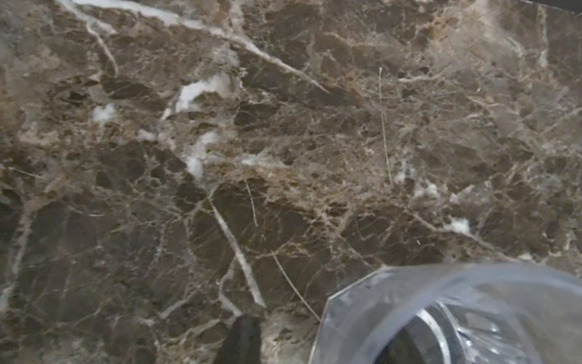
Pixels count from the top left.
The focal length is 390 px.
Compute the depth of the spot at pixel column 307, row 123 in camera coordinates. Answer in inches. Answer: ~6.9 inches
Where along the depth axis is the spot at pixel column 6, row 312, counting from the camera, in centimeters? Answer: ~16.1 centimeters
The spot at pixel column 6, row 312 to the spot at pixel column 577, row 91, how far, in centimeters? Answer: ~26.2 centimeters
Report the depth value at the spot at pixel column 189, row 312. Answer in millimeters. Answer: ~165 millimeters
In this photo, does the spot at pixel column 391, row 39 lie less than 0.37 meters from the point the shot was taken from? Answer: yes
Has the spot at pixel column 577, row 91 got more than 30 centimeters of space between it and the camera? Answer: no
